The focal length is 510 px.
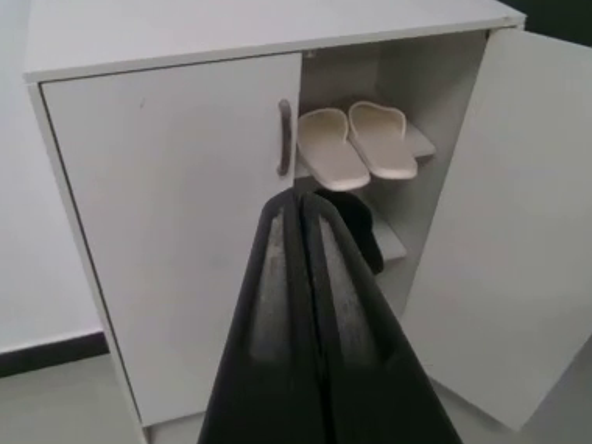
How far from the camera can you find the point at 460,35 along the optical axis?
29.41 inches

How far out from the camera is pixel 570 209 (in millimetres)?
720

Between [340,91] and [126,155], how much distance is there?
0.55 m

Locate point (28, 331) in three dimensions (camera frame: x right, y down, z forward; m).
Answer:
(-0.614, 0.251, 1.125)

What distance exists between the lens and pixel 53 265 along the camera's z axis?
1.03 metres

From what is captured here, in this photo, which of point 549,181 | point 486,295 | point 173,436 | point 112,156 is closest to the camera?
point 112,156

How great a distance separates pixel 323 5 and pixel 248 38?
14.3 centimetres

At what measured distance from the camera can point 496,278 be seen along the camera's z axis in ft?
2.81

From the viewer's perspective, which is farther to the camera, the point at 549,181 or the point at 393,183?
the point at 393,183

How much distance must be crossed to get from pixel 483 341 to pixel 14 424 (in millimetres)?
1014

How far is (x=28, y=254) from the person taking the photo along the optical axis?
3.264 ft

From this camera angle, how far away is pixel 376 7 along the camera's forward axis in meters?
0.65

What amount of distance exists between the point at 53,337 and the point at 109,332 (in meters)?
0.53

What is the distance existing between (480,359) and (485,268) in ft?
0.69

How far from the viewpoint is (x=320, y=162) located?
30.53 inches

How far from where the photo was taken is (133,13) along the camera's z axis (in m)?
0.60

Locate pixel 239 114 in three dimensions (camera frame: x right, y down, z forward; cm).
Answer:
(-6.7, -12.4, 59.0)

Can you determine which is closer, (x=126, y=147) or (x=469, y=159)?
(x=126, y=147)

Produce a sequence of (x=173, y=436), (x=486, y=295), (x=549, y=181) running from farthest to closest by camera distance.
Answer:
(x=173, y=436)
(x=486, y=295)
(x=549, y=181)

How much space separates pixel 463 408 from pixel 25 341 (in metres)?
1.04

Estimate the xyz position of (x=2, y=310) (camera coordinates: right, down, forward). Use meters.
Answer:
(-0.641, 0.194, 1.064)

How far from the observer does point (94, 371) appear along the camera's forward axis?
3.965 feet

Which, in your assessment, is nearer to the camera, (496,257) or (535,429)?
(496,257)
